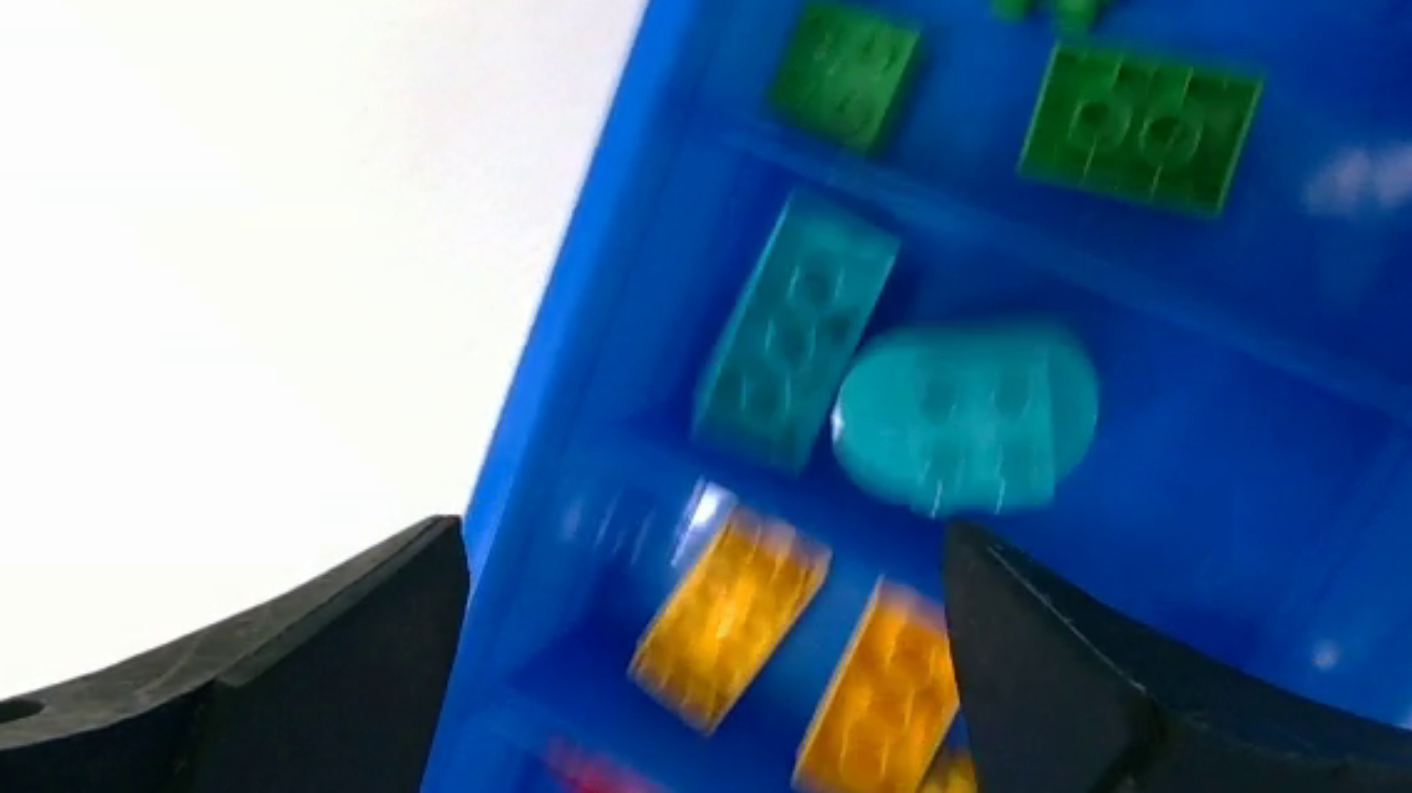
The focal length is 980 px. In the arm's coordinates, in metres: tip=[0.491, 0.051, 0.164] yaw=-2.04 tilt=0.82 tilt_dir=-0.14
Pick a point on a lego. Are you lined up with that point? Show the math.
Lego: at (1139, 128)
Spot straight below the gripper: (848, 458)
Error right in the image ≈ 0.064 m
Error up in the image ≈ 0.079 m
Image right, in the arm's axes = (cos(yaw), sin(yaw)) = (cos(-2.04), sin(-2.04)) = (-0.452, -0.892)
Image up, in the arm's axes = (-sin(yaw), cos(yaw)) = (0.892, -0.452)
Move = error right * image right + error up * image up = 0.064 * (-0.452, -0.892) + 0.079 * (0.892, -0.452) = (0.042, -0.093) m
Goal = tip + move = (0.491, 0.051) + (0.042, -0.093) = (0.533, -0.042) m
Distance to move = sqrt(0.042^2 + (-0.093)^2) = 0.102 m
Lined up (within 0.02 m)? 0.102 >= 0.02, so no
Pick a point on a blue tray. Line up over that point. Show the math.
Blue tray: at (1288, 498)
Spot straight below the gripper: (848, 458)
Error right in the image ≈ 0.103 m
Error up in the image ≈ -0.012 m
Image right, in the arm's axes = (cos(yaw), sin(yaw)) = (cos(-2.04), sin(-2.04)) = (-0.452, -0.892)
Image up, in the arm's axes = (-sin(yaw), cos(yaw)) = (0.892, -0.452)
Move = error right * image right + error up * image up = 0.103 * (-0.452, -0.892) + (-0.012) * (0.892, -0.452) = (-0.057, -0.086) m
Goal = tip + move = (0.491, 0.051) + (-0.057, -0.086) = (0.434, -0.035) m
Distance to move = sqrt((-0.057)^2 + (-0.086)^2) = 0.103 m
Lined up already (within 0.02 m)? 0.103 >= 0.02, so no
